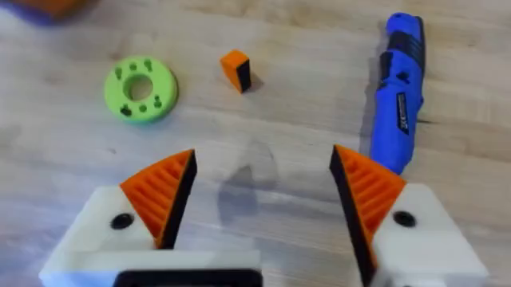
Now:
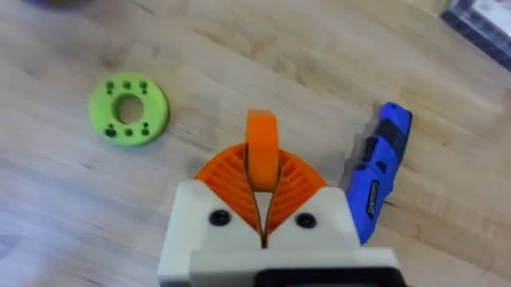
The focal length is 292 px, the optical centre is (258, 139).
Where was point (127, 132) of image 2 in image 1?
[141, 108]
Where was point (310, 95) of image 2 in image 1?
[309, 34]
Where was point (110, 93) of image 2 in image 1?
[119, 78]
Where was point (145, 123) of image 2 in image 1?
[156, 96]
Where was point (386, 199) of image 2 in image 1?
[420, 116]
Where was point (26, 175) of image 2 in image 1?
[64, 172]
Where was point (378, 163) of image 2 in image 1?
[398, 76]
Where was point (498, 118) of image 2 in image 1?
out of view
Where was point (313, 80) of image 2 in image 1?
[309, 19]
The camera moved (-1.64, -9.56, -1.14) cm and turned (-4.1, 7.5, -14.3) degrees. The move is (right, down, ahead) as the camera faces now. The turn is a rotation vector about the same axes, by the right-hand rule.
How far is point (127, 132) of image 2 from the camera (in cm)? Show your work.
Match in image 1: (141, 108)
Lens distortion: small
Corrected for the turn = (141, 108) rotated by (4.1, -7.5, 14.3) degrees = (107, 49)
Disparity in y = 49 − 132 = -83 px
Pixels from centre = 49 − 139 = -90 px
Depth = (focal length × move down − pixels from centre × move ahead) / disparity = (292 × (-9.56) − (-90) × (-1.14)) / (-83) = (-2791.52 − 102.6) / (-83) = -2894.12 / (-83) = 34.9 cm
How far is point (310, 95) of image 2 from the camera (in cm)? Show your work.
Match in image 1: (309, 34)
Lens distortion: small
Corrected for the turn = (309, 34) rotated by (4.1, -7.5, 14.3) degrees = (298, 24)
Disparity in y = 24 − 95 = -71 px
Pixels from centre = 24 − 139 = -115 px
Depth = (focal length × move down − pixels from centre × move ahead) / disparity = (292 × (-9.56) − (-115) × (-1.14)) / (-71) = (-2791.52 − 131.1) / (-71) = -2922.62 / (-71) = 41.2 cm
